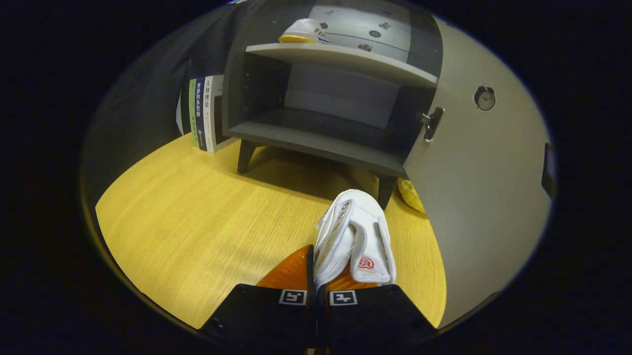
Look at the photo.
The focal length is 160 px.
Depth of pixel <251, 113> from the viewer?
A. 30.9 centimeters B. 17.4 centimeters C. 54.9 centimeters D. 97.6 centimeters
A

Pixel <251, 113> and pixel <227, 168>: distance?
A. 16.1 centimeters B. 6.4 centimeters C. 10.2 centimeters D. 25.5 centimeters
A

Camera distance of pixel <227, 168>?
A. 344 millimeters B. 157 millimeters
A

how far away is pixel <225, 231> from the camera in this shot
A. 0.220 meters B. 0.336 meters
A

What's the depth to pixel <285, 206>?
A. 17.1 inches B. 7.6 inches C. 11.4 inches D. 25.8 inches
C

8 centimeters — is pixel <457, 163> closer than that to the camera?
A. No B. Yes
A

